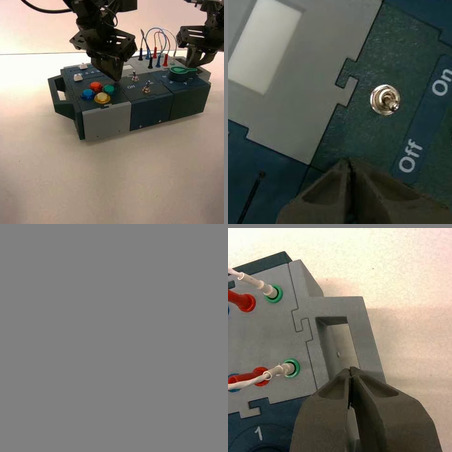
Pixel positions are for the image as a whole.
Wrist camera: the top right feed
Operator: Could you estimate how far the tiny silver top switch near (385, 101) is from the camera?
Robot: 0.15 meters
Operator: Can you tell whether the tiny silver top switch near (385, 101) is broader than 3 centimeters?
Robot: no
